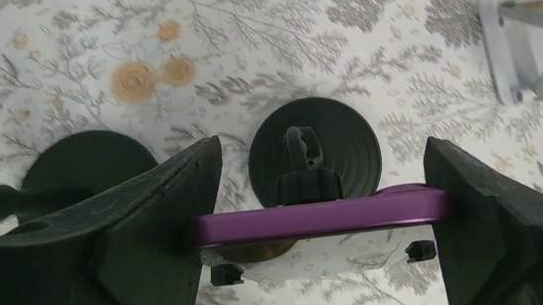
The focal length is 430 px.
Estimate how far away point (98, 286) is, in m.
0.068
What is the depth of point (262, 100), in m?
0.383
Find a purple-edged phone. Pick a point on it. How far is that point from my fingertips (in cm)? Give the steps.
Where the fingertips would meet: at (328, 147), depth ~ 14.9 cm
Purple-edged phone: at (359, 211), depth ~ 10.2 cm
Ahead = object depth - fingertip depth = 10.2 - 14.9 = -4.7 cm
Right of the fingertips ~ 0.8 cm
Down from the fingertips ~ 0.9 cm
Total distance = sqrt(ahead**2 + right**2 + down**2) = sqrt((-4.7)**2 + 0.8**2 + 0.9**2) = 4.9 cm
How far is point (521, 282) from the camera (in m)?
0.079
